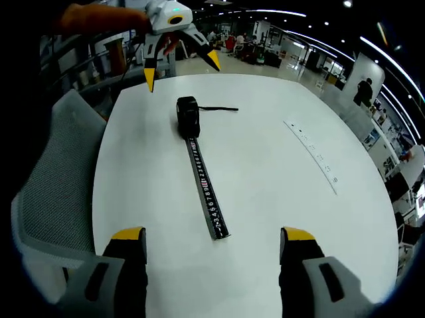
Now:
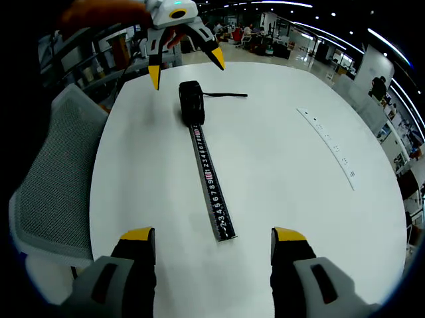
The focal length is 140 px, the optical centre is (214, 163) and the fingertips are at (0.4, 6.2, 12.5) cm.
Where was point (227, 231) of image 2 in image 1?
[221, 231]
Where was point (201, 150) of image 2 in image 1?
[197, 161]
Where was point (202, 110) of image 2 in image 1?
[197, 124]
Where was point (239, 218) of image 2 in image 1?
[231, 220]
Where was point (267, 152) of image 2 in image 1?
[256, 163]
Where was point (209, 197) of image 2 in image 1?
[205, 202]
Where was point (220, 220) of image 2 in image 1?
[215, 221]
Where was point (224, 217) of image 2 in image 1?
[219, 219]
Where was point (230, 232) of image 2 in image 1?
[224, 231]
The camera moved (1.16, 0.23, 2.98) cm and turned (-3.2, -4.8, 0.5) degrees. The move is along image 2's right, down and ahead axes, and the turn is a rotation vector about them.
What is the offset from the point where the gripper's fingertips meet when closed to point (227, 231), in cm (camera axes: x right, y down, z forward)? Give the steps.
In image 1: (221, 231)
Lens distortion: small
Corrected for the turn = (221, 231) rotated by (3.2, 4.8, -0.5) degrees = (233, 222)
Shift in y = 222 - 231 = -9 px, too small to triangulate
Estimated depth ≈ 17.1 cm
Right of the camera ≈ 1.8 cm
Down from the camera ≈ 9.1 cm
Offset = (right, down, depth) - fingertips = (1.8, 9.1, 17.1) - (0.4, 6.2, 12.5) = (1.4, 2.9, 4.6) cm
Would closing now pinch that exact spot? no
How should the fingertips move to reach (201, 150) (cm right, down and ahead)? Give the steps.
In image 1: (197, 161)
Lens distortion: small
Corrected for the turn = (197, 161) rotated by (3.2, 4.8, -0.5) degrees = (209, 153)
Shift in x = 209 - 201 = 8 px, too small to triangulate
Estimated depth ≈ 25.1 cm
Right of the camera = (x - centre x) · depth / focal length = (201 - 214) · 25.1 / 140 = -2.3 cm
Down from the camera = (y - centre y) · depth / focal length = (150 - 163) · 25.1 / 140 = -2.3 cm
Offset = (right, down, depth) - fingertips = (-2.3, -2.3, 25.1) - (0.4, 6.2, 12.5) = (-2.7, -8.5, 12.6) cm
Would closing now pinch that exact spot? no
